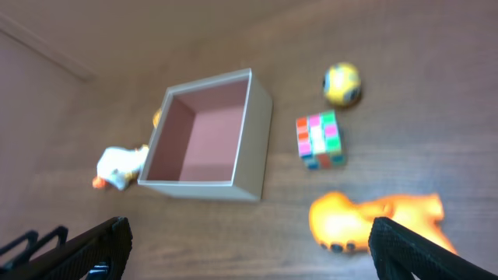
Seen through the back of a slide of this image, which side holds the round yellow toy located at (x=341, y=78), right or left?
A: right
B: left
Answer: B
If you scatter-plot the objects' pixel coordinates on matplotlib's default y-up axes without inverting them, which of the orange rubber toy located at (x=341, y=218) or the round yellow toy located at (x=341, y=78) is plotted lower?
A: the round yellow toy
B: the orange rubber toy
Answer: A
To drag a selection box from the center of the multicoloured puzzle cube located at (x=317, y=127) to the center of the round yellow toy located at (x=341, y=78) in top-origin pixel coordinates, would the y displacement be positive or negative?
A: negative
B: positive
Answer: A
